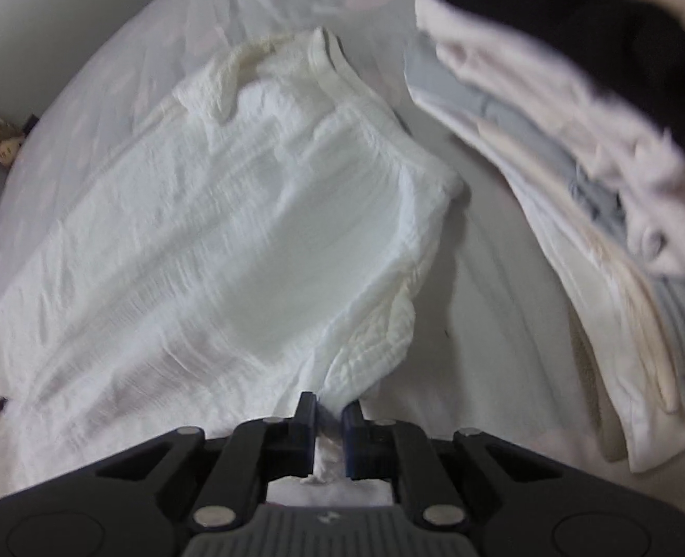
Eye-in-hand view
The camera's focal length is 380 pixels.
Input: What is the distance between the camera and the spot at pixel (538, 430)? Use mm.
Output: 184 millimeters.
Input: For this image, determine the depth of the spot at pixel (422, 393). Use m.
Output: 0.220 meters from the camera.
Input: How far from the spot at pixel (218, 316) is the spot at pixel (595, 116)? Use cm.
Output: ~26.2 centimeters
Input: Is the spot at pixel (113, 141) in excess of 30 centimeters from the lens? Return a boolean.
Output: true
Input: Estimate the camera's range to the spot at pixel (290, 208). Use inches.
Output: It's roughly 11.1 inches from the lens.
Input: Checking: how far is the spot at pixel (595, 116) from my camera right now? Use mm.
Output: Estimated at 101 millimeters.
